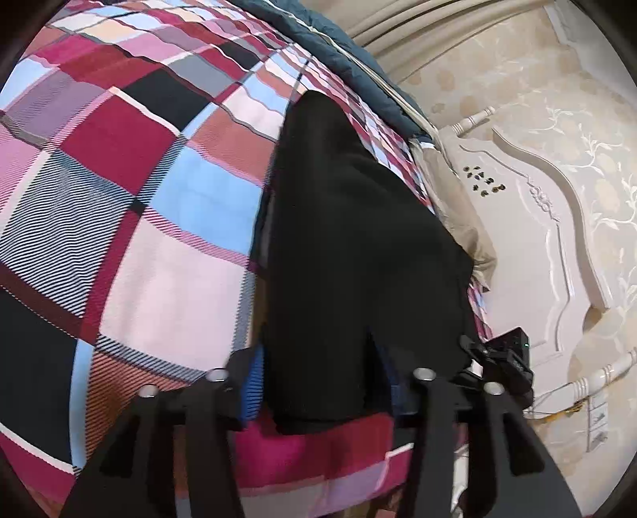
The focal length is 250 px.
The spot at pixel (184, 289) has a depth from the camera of 9.6 centimetres.
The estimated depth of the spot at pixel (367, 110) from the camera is 63.4 centimetres.
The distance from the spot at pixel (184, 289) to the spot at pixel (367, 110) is 75.8 centimetres.
